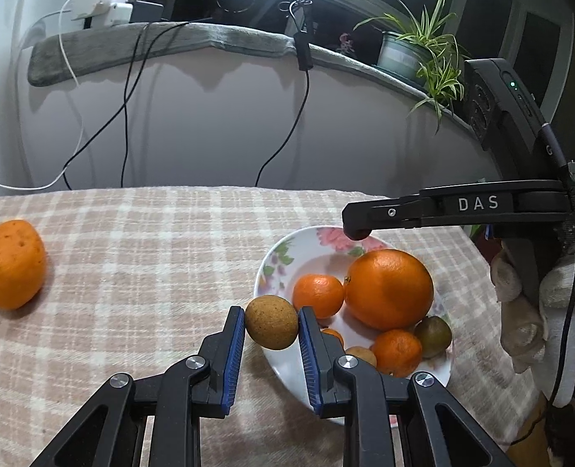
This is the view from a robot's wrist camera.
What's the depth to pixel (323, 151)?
It's roughly 483 mm from the lens.
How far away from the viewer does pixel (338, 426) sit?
The camera is 131 mm from pixel (338, 426).
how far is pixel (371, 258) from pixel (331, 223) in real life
About 123 mm, straight-line.
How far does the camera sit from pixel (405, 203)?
Roughly 136 mm.
